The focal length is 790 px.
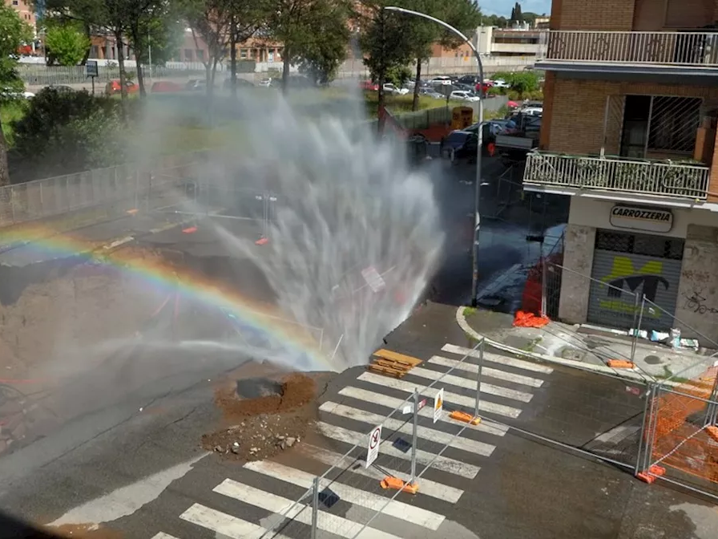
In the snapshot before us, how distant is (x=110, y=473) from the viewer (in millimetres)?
13066

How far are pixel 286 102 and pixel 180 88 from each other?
69.6 ft

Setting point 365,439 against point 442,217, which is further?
point 442,217

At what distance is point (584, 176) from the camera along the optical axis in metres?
19.5

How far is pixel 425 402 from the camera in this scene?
1597 cm

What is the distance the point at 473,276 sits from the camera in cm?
2199

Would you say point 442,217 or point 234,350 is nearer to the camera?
point 234,350

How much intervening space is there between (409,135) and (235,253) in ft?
85.4

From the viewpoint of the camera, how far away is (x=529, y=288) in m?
22.3

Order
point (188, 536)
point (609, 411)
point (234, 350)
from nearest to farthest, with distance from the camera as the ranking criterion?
point (188, 536) < point (609, 411) < point (234, 350)

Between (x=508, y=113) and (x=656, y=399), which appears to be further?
(x=508, y=113)

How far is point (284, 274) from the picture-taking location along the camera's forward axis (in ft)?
80.4

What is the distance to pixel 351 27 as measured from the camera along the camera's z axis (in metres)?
56.2

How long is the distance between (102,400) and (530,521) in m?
10.8

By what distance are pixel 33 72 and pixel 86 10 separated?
32180mm

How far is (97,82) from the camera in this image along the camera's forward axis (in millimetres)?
72011

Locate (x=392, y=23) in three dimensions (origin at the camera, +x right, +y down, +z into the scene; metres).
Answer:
(2.17, -16.22, 52.50)

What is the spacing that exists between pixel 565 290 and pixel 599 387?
13.1ft

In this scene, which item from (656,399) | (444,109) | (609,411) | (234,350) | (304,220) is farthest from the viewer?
(444,109)

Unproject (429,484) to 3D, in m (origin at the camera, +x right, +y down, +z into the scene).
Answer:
(1.17, 3.56, 13.26)

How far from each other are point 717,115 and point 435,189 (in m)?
19.3

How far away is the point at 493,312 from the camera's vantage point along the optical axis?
21.9 m

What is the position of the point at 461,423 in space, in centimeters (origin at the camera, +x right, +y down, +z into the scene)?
(198, 298, 1546)
